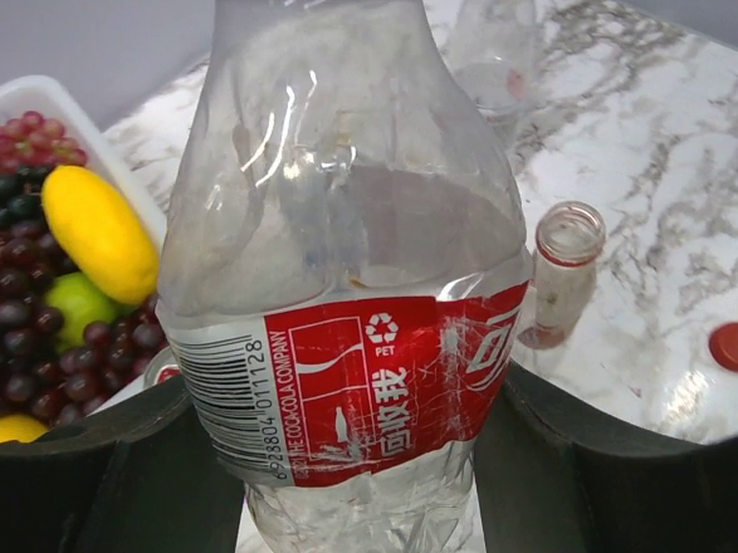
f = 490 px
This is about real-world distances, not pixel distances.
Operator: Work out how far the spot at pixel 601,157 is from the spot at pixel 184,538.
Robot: 50.5 cm
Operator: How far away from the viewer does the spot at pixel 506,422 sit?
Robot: 9.5 cm
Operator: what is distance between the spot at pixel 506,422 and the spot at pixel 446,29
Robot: 60.2 cm
